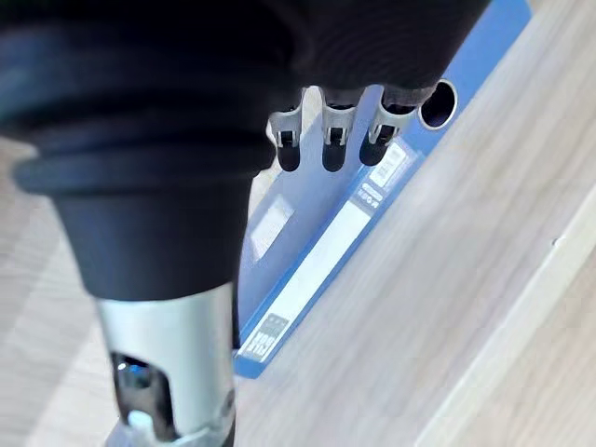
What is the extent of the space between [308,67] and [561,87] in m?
0.17

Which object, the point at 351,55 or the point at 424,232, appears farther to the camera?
the point at 424,232

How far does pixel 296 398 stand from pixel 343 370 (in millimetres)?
52

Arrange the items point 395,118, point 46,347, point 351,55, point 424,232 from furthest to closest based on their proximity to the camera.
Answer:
point 46,347
point 424,232
point 395,118
point 351,55

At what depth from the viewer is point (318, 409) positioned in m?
0.19

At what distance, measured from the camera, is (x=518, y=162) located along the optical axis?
150mm

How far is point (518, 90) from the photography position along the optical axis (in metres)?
0.17

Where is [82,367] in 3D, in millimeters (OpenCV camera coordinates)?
(-296, 188, 394)

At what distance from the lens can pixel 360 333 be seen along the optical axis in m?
0.19

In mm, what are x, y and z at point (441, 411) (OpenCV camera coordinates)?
(68, 79, 125)

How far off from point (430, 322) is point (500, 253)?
48mm

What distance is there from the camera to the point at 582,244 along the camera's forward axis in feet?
0.41

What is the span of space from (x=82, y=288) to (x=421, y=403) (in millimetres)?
410

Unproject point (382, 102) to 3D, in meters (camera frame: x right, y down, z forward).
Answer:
(0.037, -0.053, 0.111)

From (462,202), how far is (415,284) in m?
0.06

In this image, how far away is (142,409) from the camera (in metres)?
0.06

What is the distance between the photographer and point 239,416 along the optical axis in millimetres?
264

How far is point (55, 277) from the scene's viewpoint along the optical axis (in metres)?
0.35

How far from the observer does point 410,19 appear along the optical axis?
0.198 feet

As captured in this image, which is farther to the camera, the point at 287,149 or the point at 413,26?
the point at 287,149

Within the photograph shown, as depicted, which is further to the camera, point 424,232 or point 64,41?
point 424,232

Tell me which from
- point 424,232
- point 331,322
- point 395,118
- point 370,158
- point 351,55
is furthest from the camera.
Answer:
point 331,322
